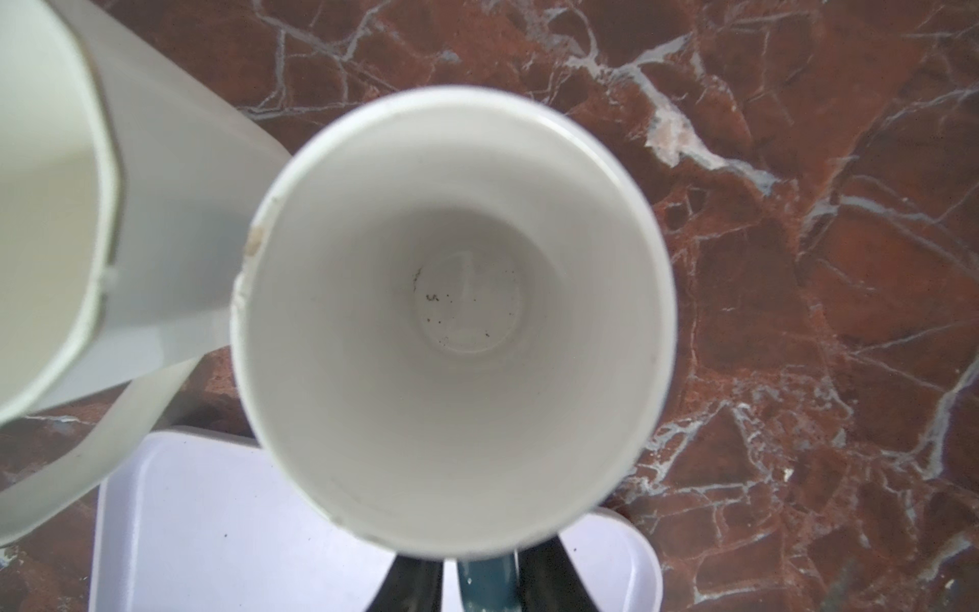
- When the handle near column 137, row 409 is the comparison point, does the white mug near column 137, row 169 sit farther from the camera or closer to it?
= closer
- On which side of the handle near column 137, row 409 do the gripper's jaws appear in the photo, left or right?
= right
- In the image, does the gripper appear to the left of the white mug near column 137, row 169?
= No
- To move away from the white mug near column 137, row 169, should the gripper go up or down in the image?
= down
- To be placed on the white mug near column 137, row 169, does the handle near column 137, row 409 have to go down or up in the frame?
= up
